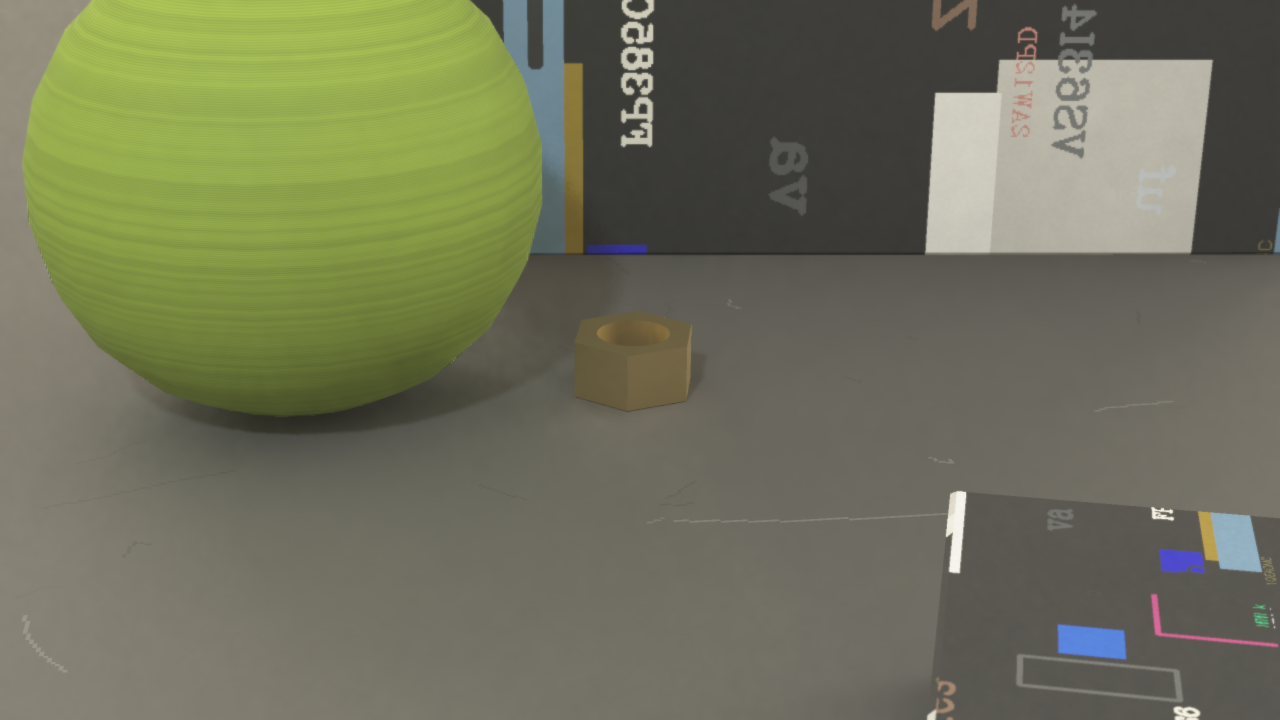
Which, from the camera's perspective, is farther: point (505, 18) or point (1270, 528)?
point (505, 18)

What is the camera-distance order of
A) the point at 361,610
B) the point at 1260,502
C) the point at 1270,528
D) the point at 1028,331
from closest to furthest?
1. the point at 1270,528
2. the point at 361,610
3. the point at 1260,502
4. the point at 1028,331

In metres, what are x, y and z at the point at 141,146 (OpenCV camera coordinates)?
(-0.073, -0.031, 0.299)

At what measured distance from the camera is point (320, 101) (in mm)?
299

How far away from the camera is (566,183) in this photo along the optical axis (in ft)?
1.362

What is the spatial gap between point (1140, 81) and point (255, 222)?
0.197 meters

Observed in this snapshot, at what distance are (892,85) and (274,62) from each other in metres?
0.152

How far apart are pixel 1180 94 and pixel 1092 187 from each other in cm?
2.5

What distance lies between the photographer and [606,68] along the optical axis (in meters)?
0.407

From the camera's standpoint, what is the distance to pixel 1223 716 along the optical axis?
20.4 cm

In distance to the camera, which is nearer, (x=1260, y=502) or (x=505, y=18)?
(x=1260, y=502)

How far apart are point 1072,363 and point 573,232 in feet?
0.357

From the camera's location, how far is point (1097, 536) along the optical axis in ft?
0.792

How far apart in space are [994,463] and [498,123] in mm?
96

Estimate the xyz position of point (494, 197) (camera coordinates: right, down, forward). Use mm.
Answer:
(-23, -25, 317)

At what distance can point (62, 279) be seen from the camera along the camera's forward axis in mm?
319

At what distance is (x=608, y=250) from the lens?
42.1cm

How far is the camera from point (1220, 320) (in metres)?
0.388

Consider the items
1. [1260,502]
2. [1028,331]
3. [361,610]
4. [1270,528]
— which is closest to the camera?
[1270,528]

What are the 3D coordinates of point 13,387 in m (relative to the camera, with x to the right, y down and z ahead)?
(-0.108, 0.005, 0.353)

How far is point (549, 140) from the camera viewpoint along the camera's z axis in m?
0.412

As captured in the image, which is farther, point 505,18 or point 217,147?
point 505,18

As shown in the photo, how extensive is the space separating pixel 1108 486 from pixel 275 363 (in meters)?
0.130
